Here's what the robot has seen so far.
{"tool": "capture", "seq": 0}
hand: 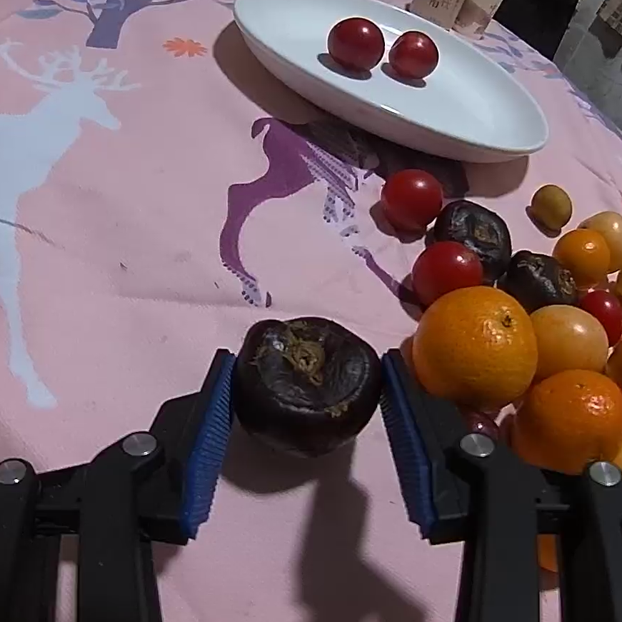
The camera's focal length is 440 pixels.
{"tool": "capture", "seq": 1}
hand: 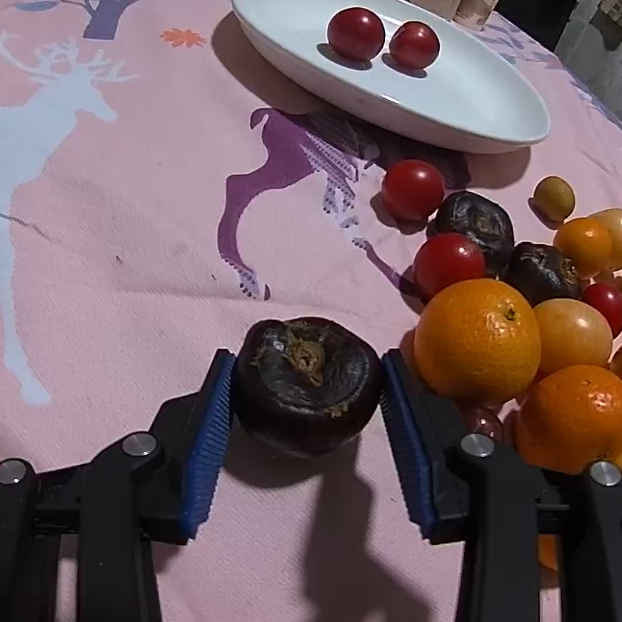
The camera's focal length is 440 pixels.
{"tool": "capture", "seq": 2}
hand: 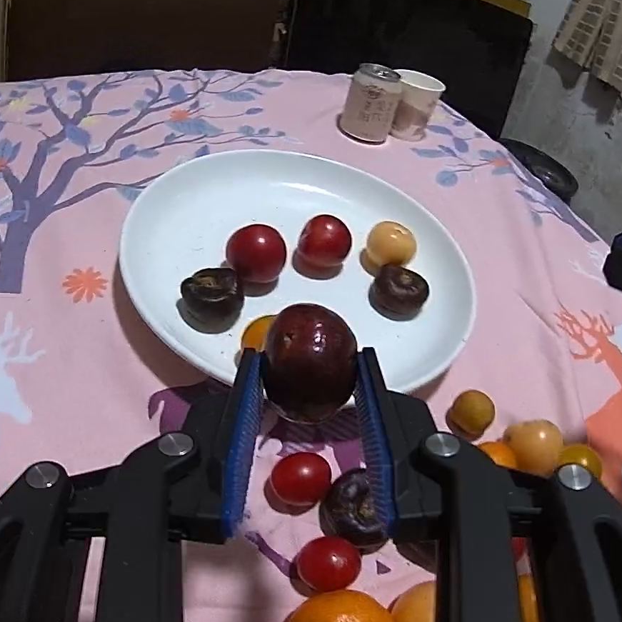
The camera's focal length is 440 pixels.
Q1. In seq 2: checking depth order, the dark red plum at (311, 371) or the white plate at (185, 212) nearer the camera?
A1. The dark red plum is closest.

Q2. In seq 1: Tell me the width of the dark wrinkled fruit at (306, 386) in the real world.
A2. Just about 37 mm.

